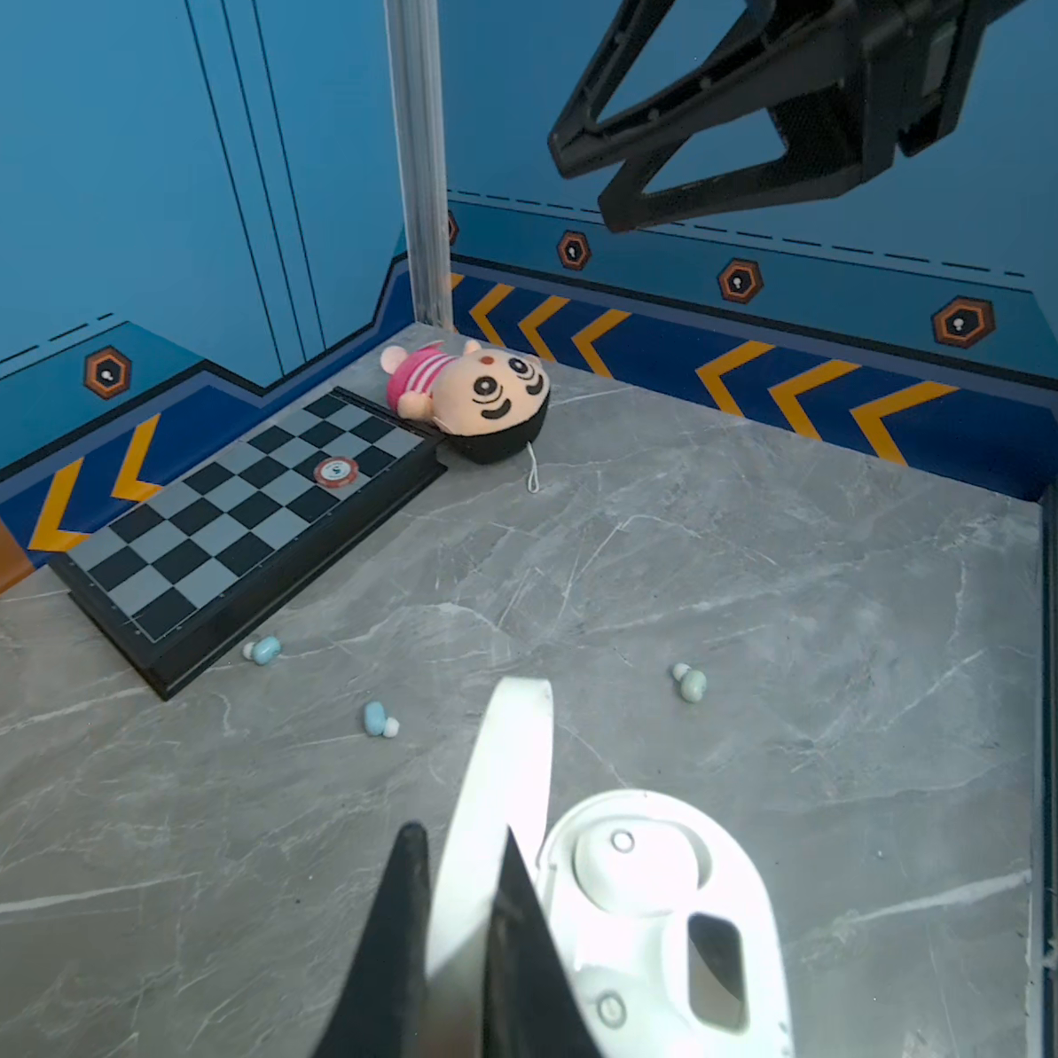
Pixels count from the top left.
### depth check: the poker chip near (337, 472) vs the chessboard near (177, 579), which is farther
Farther: the poker chip

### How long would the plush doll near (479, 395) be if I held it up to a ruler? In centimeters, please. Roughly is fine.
Around 17 centimeters, longest side.

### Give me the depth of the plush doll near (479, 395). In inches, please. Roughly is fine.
Roughly 22 inches.

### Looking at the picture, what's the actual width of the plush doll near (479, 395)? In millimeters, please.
Best guess: 101 millimeters.

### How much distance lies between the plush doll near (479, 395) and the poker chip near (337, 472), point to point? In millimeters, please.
roughly 146 millimeters

